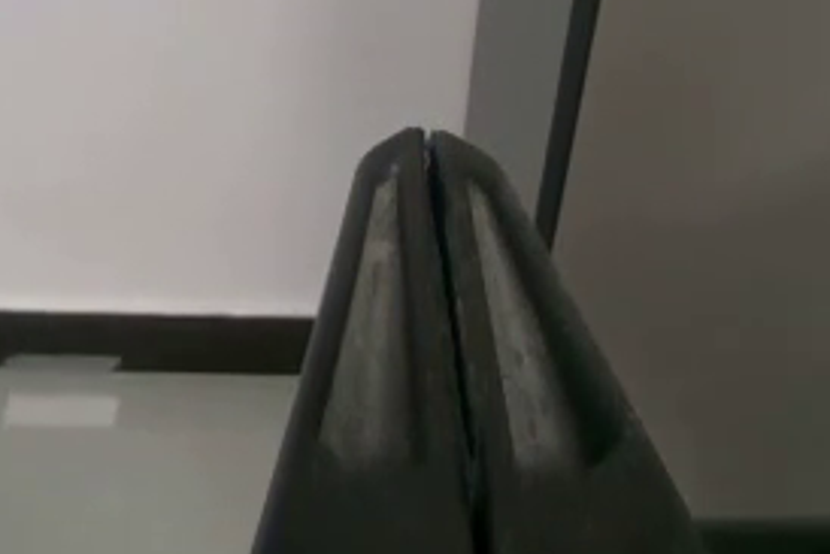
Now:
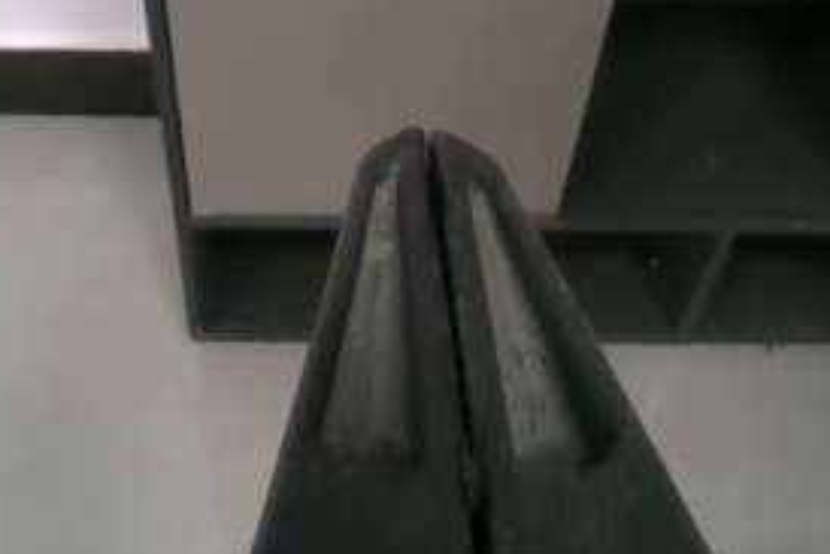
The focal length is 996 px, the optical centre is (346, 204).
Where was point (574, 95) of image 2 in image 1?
out of view
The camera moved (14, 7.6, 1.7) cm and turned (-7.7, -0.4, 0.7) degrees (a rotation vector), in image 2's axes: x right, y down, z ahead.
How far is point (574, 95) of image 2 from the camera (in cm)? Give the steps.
In image 1: out of view, so can't triangulate
Depth ≈ 39.0 cm
